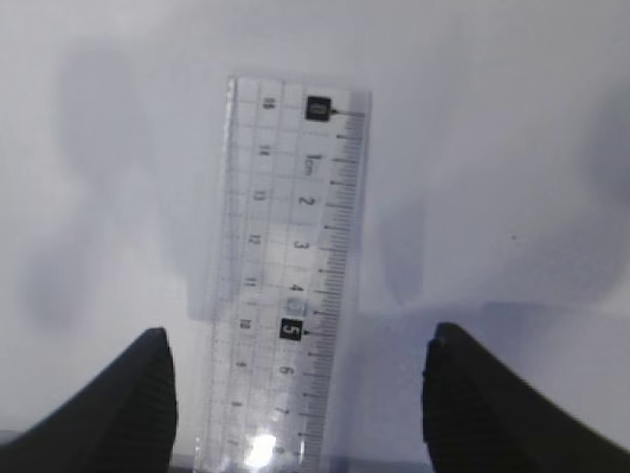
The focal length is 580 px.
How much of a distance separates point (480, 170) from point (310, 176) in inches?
1.43

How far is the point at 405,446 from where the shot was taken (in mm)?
148

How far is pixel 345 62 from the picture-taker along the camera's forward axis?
0.395ft

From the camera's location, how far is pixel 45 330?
0.14 metres

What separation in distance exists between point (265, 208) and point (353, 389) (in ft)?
0.17

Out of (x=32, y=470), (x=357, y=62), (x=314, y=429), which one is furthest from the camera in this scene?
(x=314, y=429)

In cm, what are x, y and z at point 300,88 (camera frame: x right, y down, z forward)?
(-0.3, -3.1, 12.2)

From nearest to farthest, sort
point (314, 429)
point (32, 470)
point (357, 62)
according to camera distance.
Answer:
point (32, 470)
point (357, 62)
point (314, 429)

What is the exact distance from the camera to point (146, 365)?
99 mm

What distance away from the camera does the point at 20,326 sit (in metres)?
0.15

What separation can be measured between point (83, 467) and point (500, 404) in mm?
58

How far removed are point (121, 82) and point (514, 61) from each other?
82 mm

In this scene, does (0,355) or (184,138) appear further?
(0,355)

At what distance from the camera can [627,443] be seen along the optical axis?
14.3 cm

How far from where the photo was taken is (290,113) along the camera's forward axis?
0.12 metres

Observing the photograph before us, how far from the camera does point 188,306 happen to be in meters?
0.14

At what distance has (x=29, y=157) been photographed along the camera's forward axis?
0.432 feet

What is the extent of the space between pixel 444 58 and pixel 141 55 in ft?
0.21

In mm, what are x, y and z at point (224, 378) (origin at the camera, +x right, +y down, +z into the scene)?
(-22, 34, 141)

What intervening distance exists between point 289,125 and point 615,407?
0.329 feet

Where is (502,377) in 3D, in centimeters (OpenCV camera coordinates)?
(3.0, 2.3, 9.6)

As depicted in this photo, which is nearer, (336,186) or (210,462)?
(336,186)
